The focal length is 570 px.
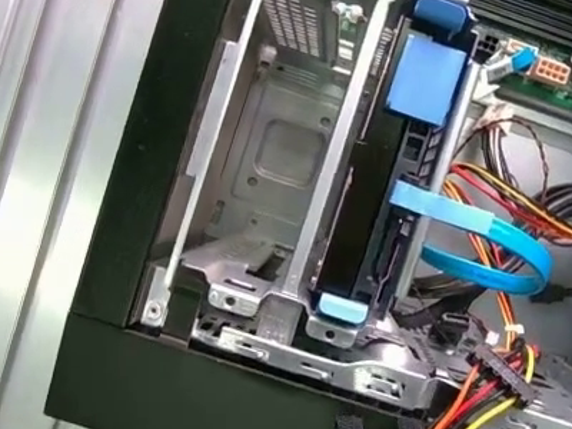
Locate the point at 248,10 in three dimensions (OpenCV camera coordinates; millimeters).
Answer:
(-12, -66, 186)

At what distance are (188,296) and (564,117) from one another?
10.19 inches

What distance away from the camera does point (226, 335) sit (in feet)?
0.608

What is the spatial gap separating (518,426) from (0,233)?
324mm

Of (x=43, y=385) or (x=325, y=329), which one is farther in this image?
(x=43, y=385)

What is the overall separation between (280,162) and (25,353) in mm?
204

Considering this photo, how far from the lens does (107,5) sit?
1.178 feet

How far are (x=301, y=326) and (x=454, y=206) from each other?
67mm

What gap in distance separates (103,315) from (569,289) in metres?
0.276

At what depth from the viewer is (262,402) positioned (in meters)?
0.180

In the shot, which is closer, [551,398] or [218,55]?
[218,55]

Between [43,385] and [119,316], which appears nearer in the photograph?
[119,316]

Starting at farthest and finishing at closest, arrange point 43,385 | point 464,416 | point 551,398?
point 43,385, point 551,398, point 464,416

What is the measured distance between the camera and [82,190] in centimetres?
36.5

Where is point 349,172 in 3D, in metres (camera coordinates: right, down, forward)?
(0.022, -0.015, 0.195)

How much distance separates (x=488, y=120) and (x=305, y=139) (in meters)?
0.109

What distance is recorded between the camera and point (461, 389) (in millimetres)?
177

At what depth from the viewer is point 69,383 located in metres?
0.185

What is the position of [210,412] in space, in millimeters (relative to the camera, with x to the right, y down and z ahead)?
(-24, 63, 182)

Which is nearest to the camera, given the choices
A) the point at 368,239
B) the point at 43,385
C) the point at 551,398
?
the point at 368,239

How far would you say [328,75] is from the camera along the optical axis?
0.341m

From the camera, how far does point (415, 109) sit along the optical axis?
0.617ft

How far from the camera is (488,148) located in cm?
31.3
